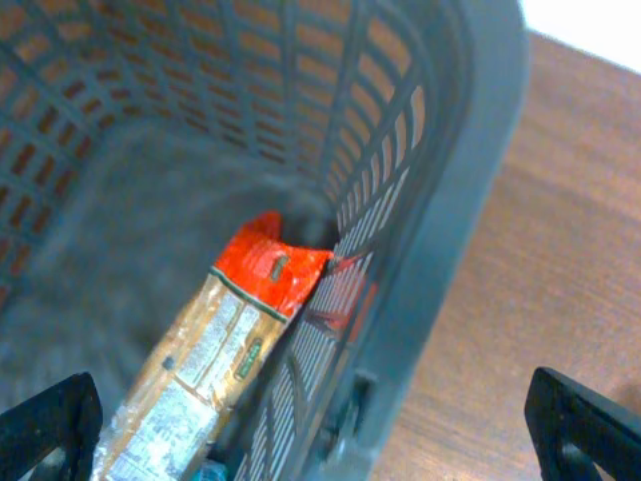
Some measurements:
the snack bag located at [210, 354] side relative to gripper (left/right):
left
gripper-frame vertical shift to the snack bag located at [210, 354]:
14 centimeters down
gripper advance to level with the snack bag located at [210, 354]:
18 centimeters
